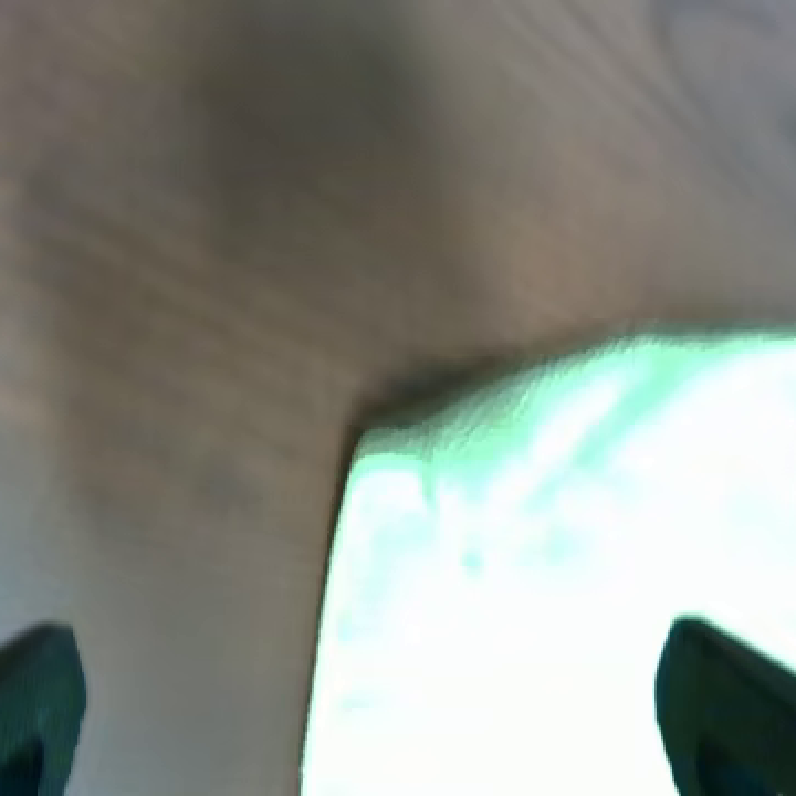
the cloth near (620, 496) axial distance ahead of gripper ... 175 mm
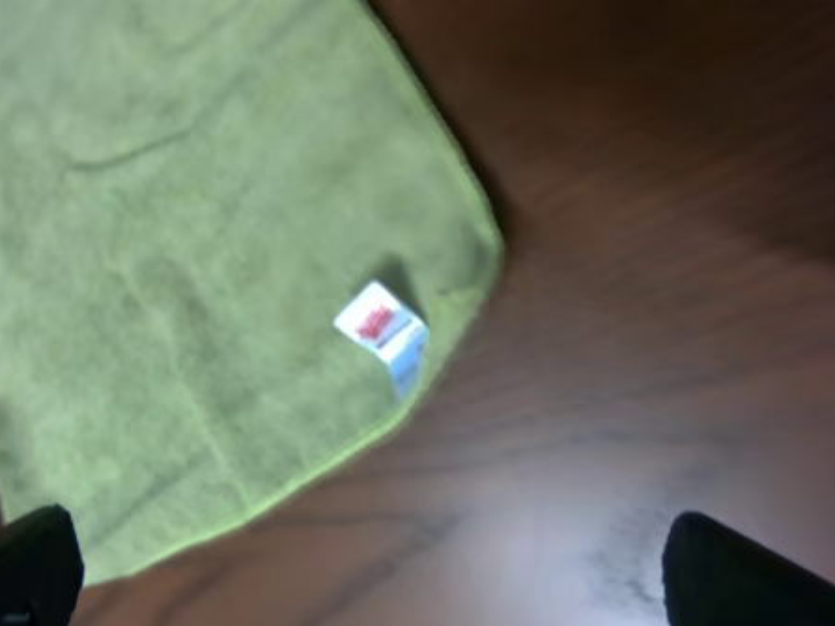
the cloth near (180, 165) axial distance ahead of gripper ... 172 mm
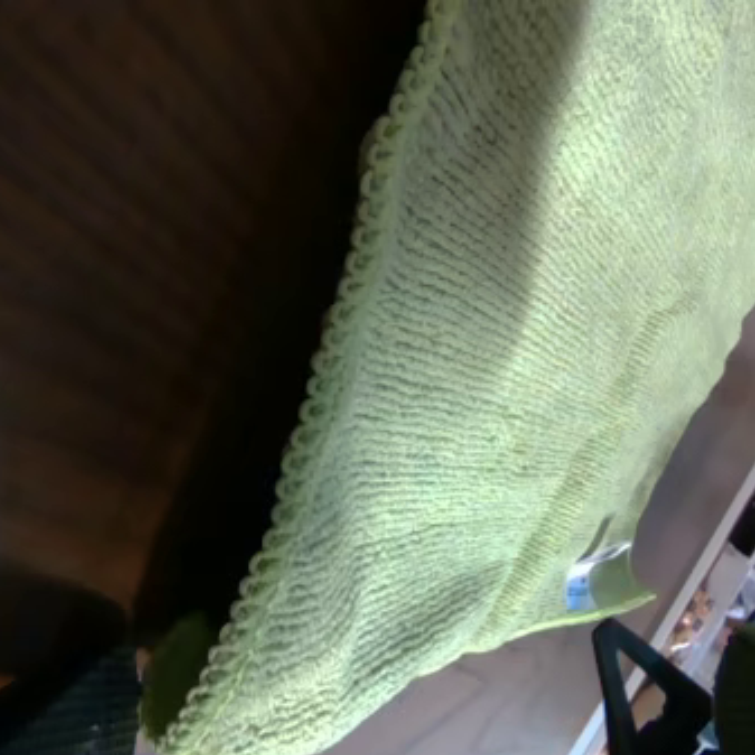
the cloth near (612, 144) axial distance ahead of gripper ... 74 mm
